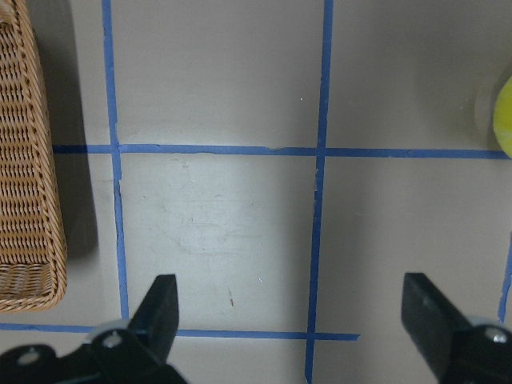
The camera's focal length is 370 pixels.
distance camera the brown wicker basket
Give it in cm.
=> 45.7 centimeters
